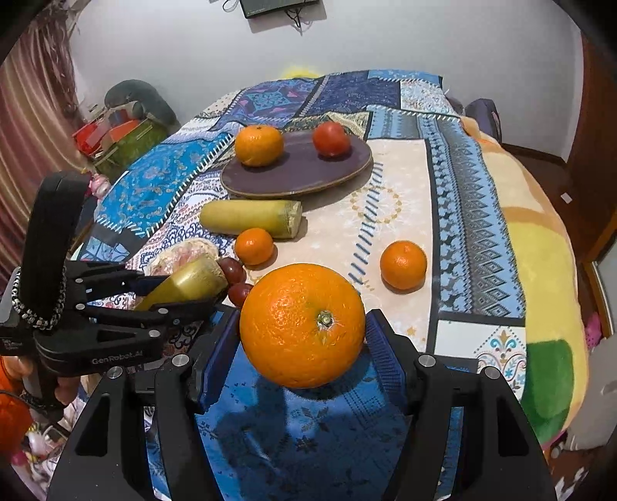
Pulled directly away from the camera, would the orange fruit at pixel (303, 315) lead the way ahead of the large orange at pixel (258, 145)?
no

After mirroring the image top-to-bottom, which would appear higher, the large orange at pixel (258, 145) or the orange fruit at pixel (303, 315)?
the orange fruit

